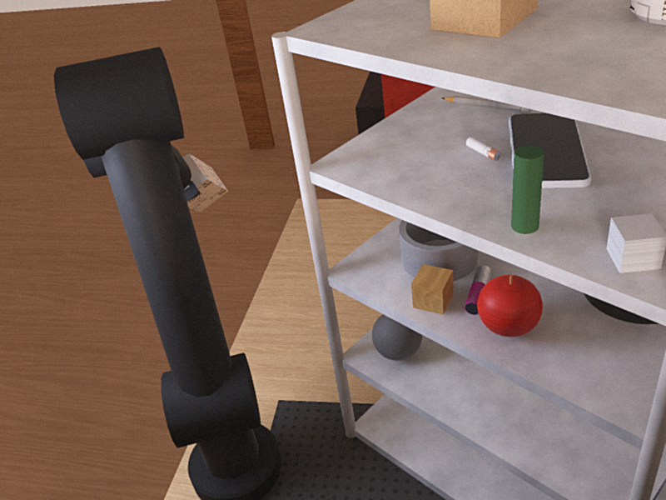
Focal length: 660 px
Query: How far does the phone seen at <556, 147> sit from the pencil seen at <485, 103>?
Result: roughly 5.2 in
Query: What is the distance between the camera and the pencil seen at <485, 103>?
Result: roughly 30.7 in
Query: Say how much deeper the point at <272, 394> sits than the battery seen at <475, 287>.
Result: roughly 14.0 in
Query: Give me the range from the camera to the point at <231, 471>.
Result: roughly 35.9 in
